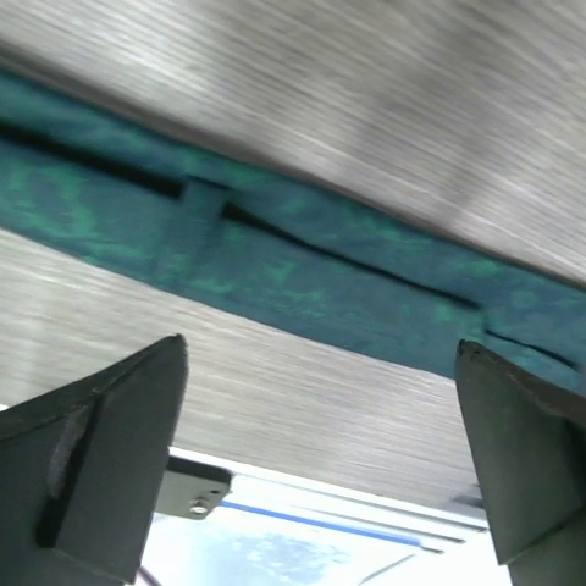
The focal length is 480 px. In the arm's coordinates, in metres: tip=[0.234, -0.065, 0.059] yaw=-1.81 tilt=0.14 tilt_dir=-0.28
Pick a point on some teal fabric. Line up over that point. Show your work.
Teal fabric: pixel (247, 241)
Going straight down, the gripper lands at: (319, 260)
Gap right in the picture ≈ -0.027 m
Gap up in the picture ≈ 0.009 m
Picture right, in the arm's axes = (cos(yaw), sin(yaw)) = (cos(-1.81), sin(-1.81)) = (-0.237, -0.972)
Picture up, in the arm's axes = (-sin(yaw), cos(yaw)) = (0.972, -0.237)
Move = gap right × picture right + gap up × picture up = -0.027 × (-0.237, -0.972) + 0.009 × (0.972, -0.237) = (0.015, 0.024) m
Goal = tip + move = (0.234, -0.065) + (0.015, 0.024) = (0.249, -0.041) m
Distance to move = √(0.015² + 0.024²) = 0.028 m
Lined up before moving (within 0.02 m)? 0.028 ≥ 0.02, so no
